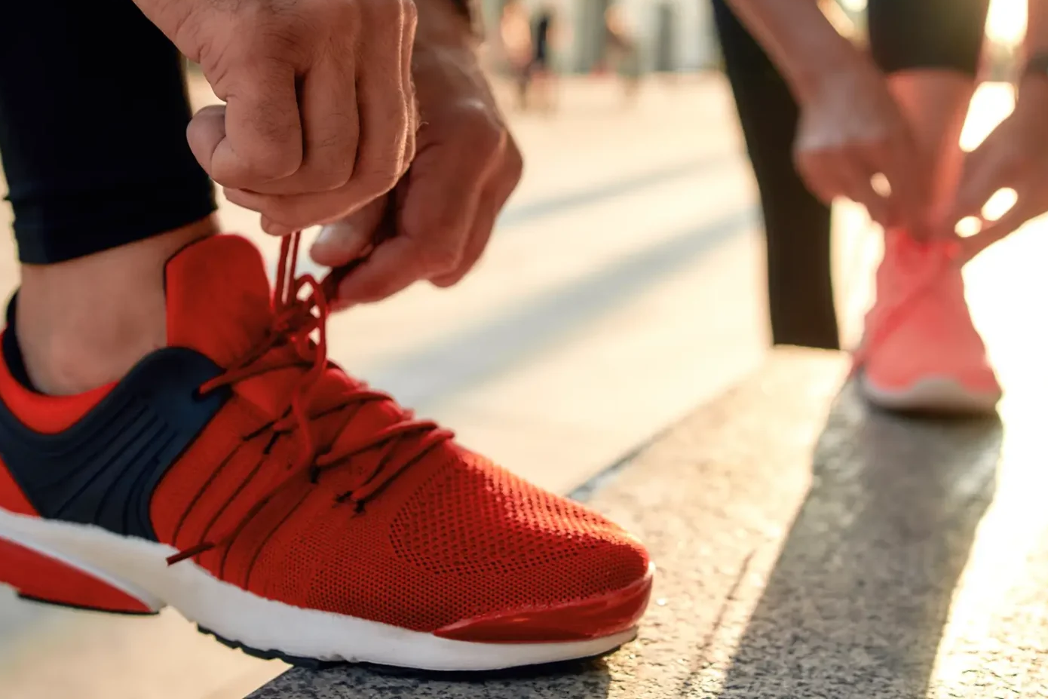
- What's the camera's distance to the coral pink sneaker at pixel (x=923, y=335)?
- Around 98.9cm
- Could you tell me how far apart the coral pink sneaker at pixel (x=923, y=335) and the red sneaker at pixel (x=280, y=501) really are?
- Around 48.1cm
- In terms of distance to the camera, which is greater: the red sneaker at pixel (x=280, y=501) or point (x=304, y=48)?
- The red sneaker at pixel (x=280, y=501)
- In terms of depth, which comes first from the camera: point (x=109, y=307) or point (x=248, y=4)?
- Point (x=248, y=4)
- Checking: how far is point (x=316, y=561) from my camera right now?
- Around 65.0cm
